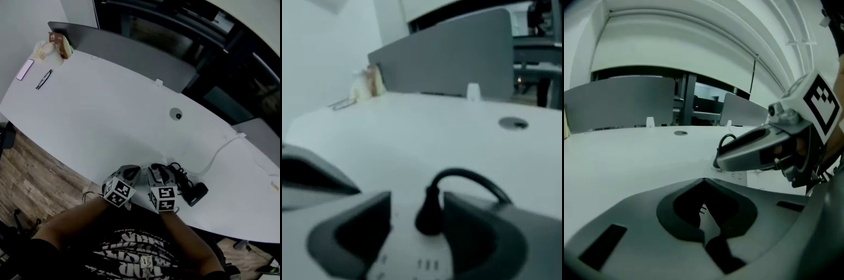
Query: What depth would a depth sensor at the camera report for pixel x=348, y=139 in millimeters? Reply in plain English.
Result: Estimated at 365 mm.
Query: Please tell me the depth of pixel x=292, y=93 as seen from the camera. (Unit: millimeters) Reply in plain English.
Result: 996 mm from the camera.
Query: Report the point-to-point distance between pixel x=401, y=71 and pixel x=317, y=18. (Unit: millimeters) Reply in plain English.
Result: They're about 1282 mm apart.
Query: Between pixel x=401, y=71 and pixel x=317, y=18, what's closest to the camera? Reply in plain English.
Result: Closer: pixel x=401, y=71
